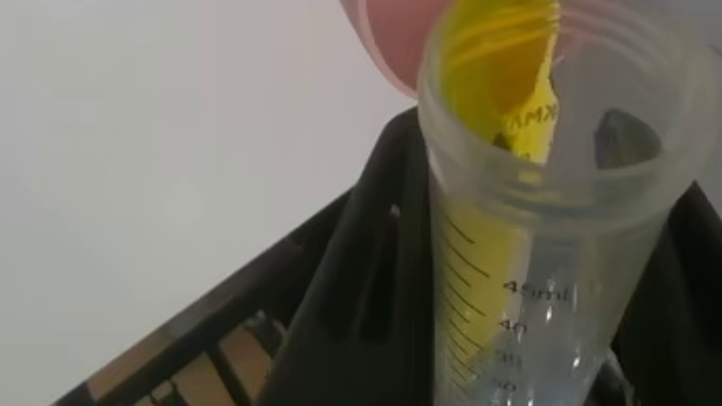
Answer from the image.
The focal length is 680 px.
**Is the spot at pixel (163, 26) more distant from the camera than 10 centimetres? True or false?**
True.

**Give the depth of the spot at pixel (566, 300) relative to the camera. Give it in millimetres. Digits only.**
94

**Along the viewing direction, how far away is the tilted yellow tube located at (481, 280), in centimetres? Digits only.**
9.6

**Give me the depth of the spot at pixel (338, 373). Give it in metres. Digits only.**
0.078

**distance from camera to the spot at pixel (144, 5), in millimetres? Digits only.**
247

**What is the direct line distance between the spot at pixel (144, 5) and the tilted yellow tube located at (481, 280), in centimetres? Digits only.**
19.5

